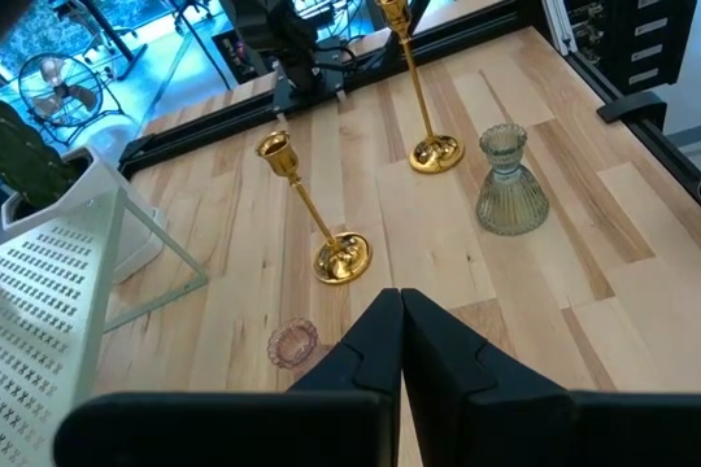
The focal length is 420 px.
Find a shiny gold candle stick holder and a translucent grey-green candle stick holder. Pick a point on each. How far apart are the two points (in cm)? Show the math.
Shiny gold candle stick holder: at (344, 252), depth ≈ 46.4 cm
Translucent grey-green candle stick holder: at (512, 203), depth ≈ 40.8 cm
Gap in the image plane ≈ 17.3 cm
Depth gap = 46.4 - 40.8 = 5.6 cm
Straight-line distance = √(gap in the image plane² + depth gap²) = √(17.3² + 5.6²) = 18.2 cm
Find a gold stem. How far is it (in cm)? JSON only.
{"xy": [405, 39], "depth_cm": 42.2}
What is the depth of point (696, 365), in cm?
29.6
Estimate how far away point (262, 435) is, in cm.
3.6
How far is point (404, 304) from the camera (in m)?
0.10
